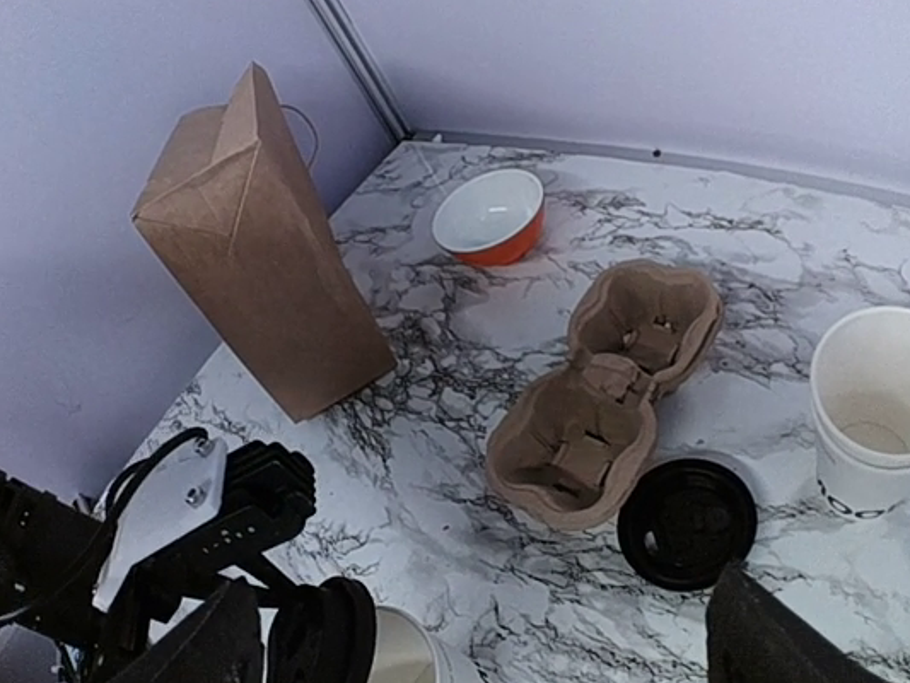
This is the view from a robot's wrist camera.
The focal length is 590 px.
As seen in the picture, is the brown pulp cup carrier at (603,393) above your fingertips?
Yes.
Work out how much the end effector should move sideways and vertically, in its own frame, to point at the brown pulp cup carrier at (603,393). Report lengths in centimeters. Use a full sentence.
The in-plane displacement from the gripper axis to the brown pulp cup carrier at (603,393) amounts to 8.5 cm to the right and 12.8 cm down.
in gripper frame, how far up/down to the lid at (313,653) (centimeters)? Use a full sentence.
The TCP, moving up or down in the gripper's frame to center on the lid at (313,653), needs to go 14.4 cm down.
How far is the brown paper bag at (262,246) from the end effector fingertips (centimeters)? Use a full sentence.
Measured at the fingertips, my distance to the brown paper bag at (262,246) is 40.1 cm.
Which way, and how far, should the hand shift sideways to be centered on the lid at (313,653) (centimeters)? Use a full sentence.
The left/right displacement of the lid at (313,653) relative to the tool tip is 7.3 cm to the left.
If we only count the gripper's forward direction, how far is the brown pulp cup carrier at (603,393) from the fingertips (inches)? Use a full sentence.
The along-axis distance from the fingertips to the brown pulp cup carrier at (603,393) works out to 10.4 in.
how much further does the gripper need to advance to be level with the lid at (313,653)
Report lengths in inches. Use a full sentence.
To be level with the lid at (313,653), the gripper must still advance 3.0 in.
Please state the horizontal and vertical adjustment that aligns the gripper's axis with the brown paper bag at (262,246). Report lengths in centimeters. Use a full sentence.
The alignment correction needed for the brown paper bag at (262,246) in the end effector's frame is 16.8 cm to the left and 5.5 cm down.
